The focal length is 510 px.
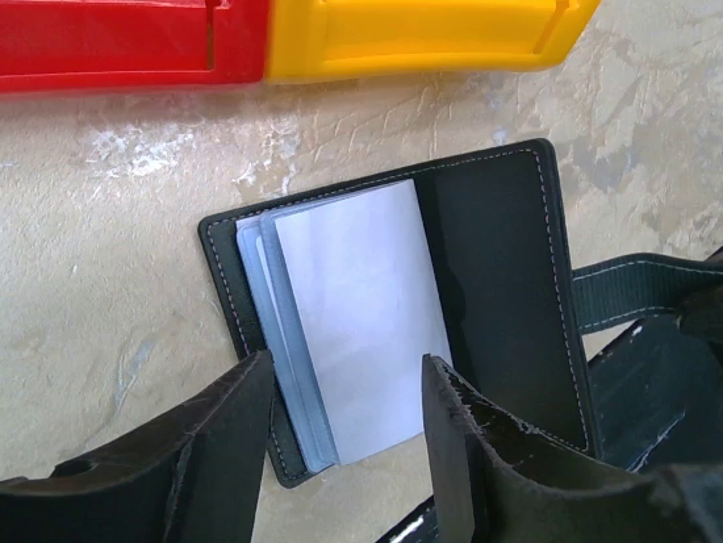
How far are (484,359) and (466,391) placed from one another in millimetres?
76

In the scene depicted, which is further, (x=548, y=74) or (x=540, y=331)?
(x=548, y=74)

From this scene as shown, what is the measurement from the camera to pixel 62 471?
0.232ft

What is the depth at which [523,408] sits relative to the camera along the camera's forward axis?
0.566 feet

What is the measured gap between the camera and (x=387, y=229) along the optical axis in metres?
0.196

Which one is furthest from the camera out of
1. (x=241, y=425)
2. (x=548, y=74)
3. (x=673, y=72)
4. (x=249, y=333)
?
(x=673, y=72)

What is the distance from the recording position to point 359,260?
0.630ft

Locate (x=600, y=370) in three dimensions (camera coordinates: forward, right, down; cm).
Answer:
(25.7, 12.2, 5.0)

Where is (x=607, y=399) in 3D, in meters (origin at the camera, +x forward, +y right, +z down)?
(0.260, 0.128, 0.066)

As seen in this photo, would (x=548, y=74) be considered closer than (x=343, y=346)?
No

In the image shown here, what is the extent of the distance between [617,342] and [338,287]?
0.536 ft

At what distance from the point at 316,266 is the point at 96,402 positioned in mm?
86

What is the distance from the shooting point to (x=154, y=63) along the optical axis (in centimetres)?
13.8

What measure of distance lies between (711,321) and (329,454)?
5.29 inches

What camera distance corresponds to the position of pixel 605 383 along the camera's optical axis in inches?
10.20

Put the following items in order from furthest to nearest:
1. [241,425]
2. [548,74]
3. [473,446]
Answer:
[548,74] → [241,425] → [473,446]

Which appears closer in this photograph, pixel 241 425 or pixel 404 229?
pixel 241 425

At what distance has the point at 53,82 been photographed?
5.15 inches

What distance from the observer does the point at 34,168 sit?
0.159m

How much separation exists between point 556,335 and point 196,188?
0.127 meters

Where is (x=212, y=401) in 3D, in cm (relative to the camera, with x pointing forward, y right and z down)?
(10.4, -3.0, 2.6)

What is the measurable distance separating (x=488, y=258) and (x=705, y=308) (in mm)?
63

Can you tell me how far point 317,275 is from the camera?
0.186 meters
